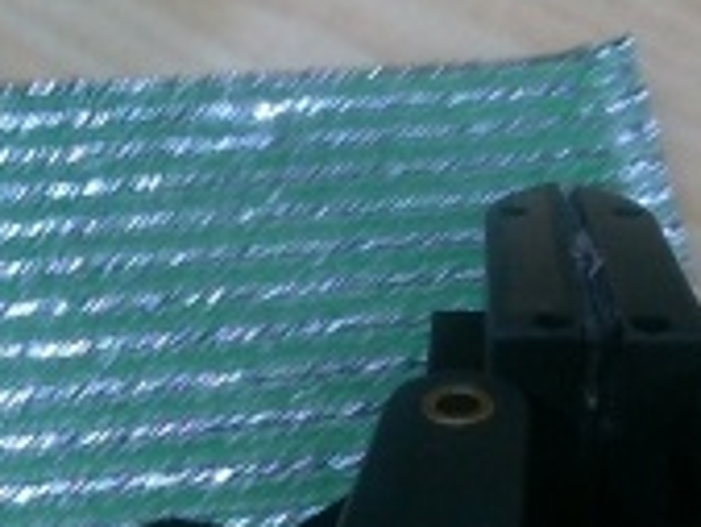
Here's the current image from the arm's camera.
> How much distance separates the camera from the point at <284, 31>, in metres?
About 0.168 metres
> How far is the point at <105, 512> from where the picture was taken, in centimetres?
About 12.1 centimetres
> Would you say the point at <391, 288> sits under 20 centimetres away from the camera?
Yes
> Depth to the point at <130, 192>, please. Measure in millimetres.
About 153 millimetres
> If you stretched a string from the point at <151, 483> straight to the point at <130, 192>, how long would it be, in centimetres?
About 4.9 centimetres
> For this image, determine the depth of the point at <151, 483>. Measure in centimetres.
About 12.7 centimetres
